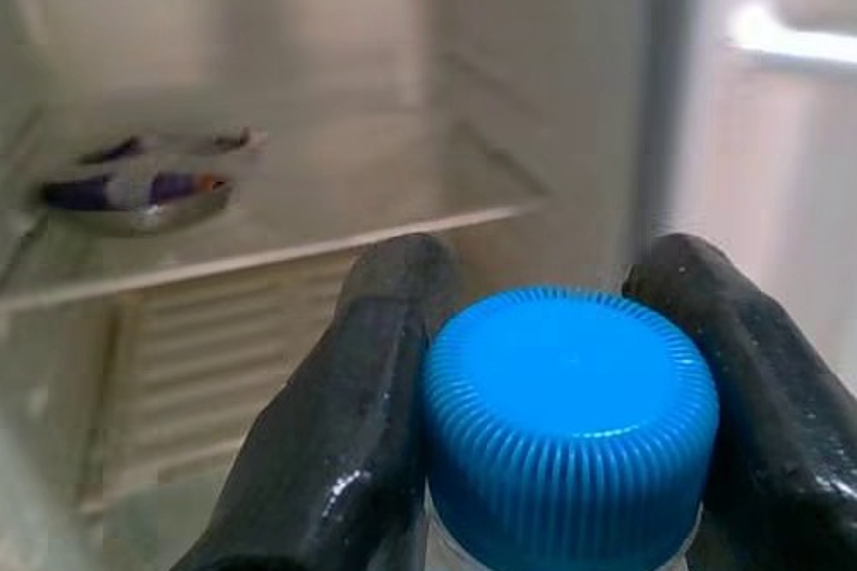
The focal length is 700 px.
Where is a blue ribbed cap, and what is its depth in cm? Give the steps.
Location: (573, 412)
Endpoints: (427, 439), (712, 439)
Apparent size = 712 − 427 = 285 px
True size ≈ 2.7 cm
Distance = focal length × true size ÷ apparent size = 700 × 2.7 ÷ 285 = 6.6 cm
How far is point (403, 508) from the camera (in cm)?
6.1
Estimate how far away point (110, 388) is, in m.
0.581
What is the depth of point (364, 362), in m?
0.068
